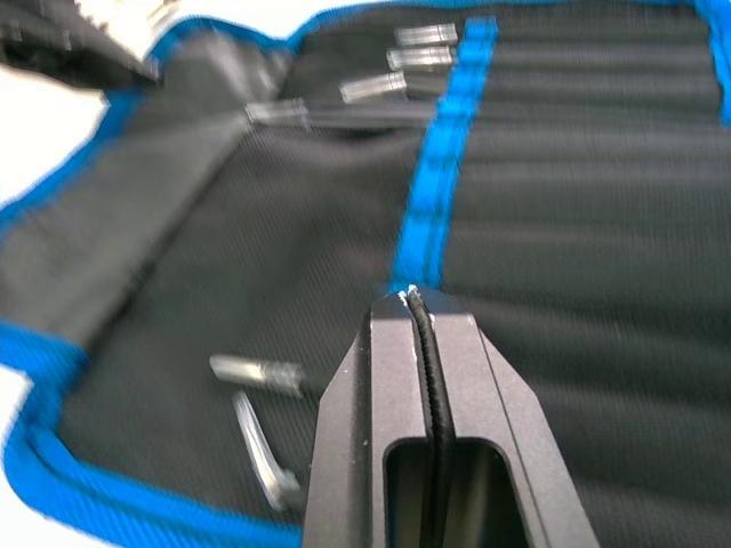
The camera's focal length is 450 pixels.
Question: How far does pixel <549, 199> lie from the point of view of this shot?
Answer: 12.3 cm

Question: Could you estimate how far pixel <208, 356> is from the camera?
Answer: 11.8 cm

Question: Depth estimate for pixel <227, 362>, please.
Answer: 11.5 cm

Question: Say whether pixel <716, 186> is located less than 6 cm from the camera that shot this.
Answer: No

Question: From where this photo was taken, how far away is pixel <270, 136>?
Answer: 17.3 cm

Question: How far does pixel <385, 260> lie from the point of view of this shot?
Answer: 12.4 cm

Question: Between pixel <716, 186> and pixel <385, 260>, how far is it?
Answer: 8.8 cm

